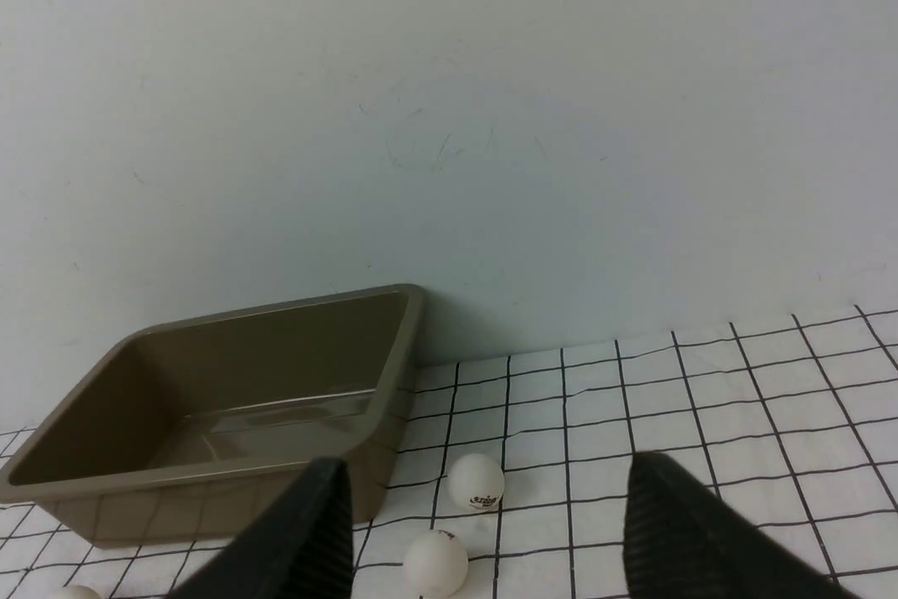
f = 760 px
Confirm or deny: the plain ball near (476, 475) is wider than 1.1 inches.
yes
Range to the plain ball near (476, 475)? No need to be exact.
about 21 inches
